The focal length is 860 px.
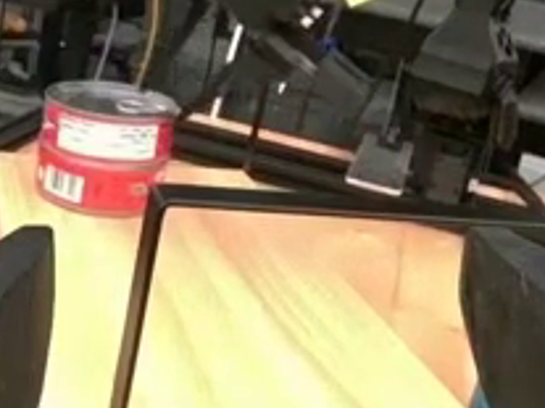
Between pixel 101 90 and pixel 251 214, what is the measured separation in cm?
13.0

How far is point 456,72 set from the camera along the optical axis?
2.372ft

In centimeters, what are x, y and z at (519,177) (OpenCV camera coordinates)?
(25.9, -3.0, 94.0)

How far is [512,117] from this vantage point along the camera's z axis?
0.76m

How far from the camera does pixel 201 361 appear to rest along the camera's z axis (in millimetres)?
392

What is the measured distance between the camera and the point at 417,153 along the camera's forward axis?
2.532ft

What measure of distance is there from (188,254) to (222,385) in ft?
0.44

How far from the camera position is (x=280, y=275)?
50.1 centimetres

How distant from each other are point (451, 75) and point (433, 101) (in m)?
0.03

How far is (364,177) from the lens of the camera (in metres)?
0.78

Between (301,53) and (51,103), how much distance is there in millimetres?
157

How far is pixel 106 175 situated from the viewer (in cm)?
51.7

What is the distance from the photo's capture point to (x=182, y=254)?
1.635 ft

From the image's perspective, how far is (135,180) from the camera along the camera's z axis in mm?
527

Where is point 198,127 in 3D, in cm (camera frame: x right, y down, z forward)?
(-7.7, -7.9, 86.6)

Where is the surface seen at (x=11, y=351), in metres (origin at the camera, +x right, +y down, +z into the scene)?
(-0.026, 0.015, 0.084)
